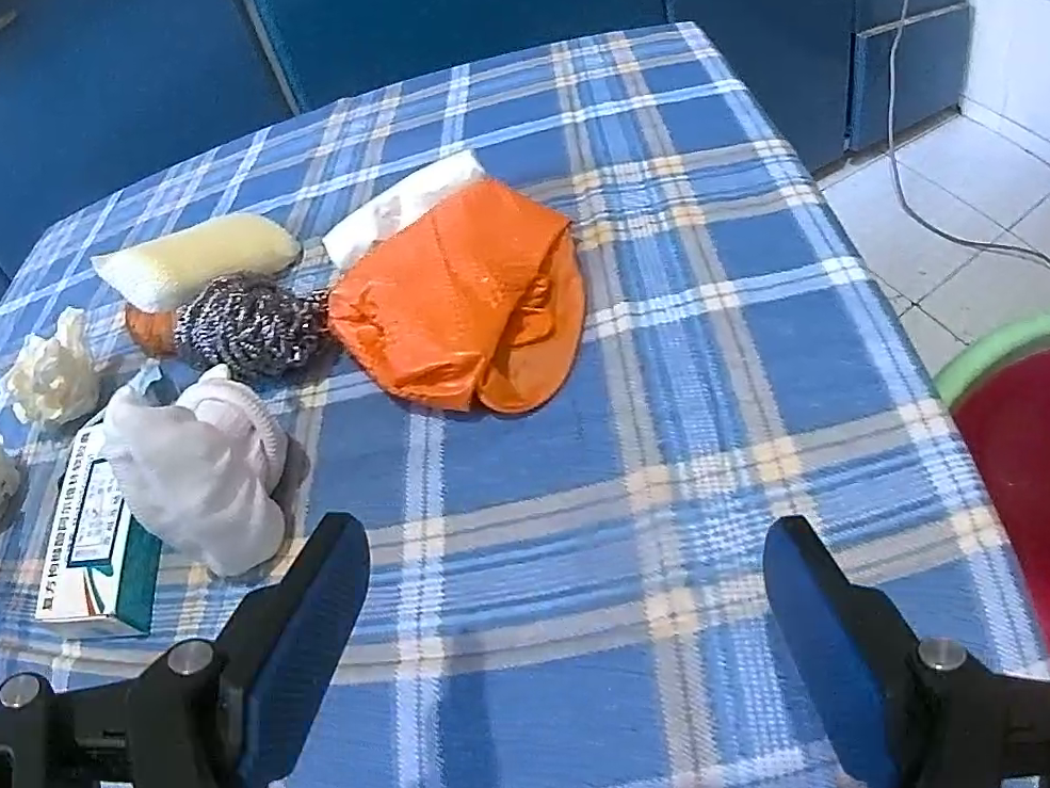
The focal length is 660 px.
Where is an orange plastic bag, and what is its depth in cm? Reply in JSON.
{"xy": [461, 307], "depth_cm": 21.2}
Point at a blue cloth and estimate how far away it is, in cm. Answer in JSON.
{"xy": [567, 784], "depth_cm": 13.0}
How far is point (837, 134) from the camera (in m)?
1.07
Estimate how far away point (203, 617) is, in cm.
17.7
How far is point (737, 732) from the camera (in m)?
0.13
